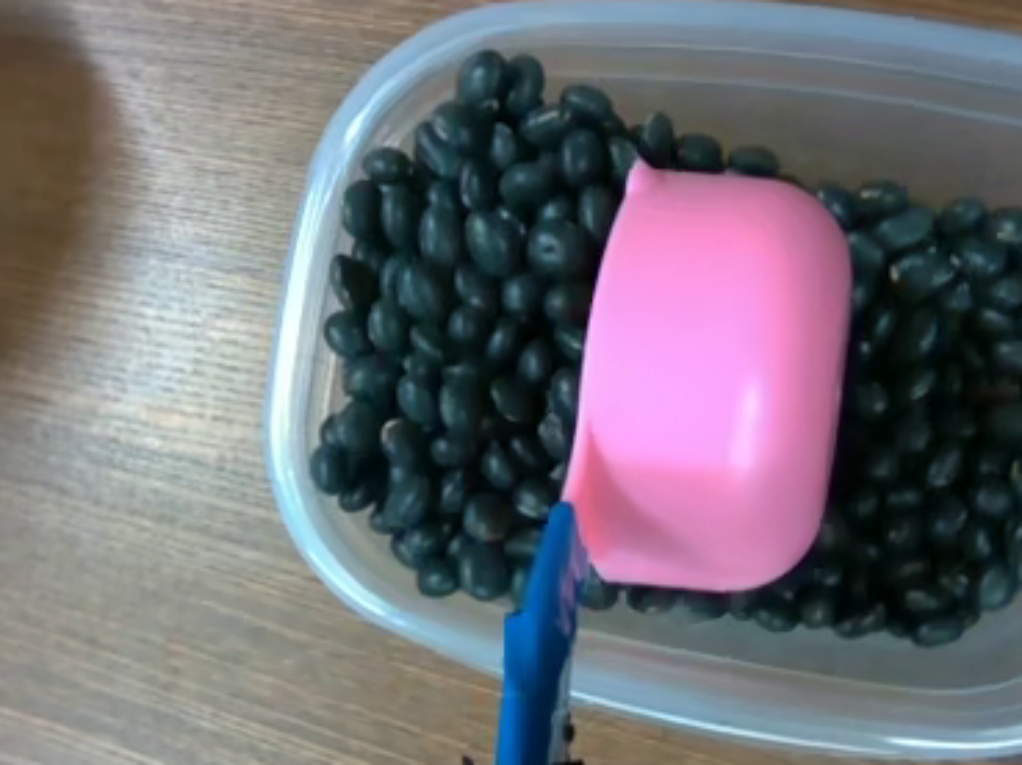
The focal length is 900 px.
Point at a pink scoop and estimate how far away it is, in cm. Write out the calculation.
Location: (710, 378)
Endpoints: (585, 364), (837, 402)
Apparent span = √((837 - 585)² + (402 - 364)²) = 255 px
Physical span ≈ 3.7 cm
Distance = focal length · physical span / apparent span = 900 · 3.7 / 255 = 13.1 cm
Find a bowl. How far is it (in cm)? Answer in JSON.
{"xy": [1006, 117], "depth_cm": 14.8}
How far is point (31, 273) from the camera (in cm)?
25.7
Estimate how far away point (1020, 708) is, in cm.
14.1
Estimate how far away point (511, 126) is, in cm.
16.1
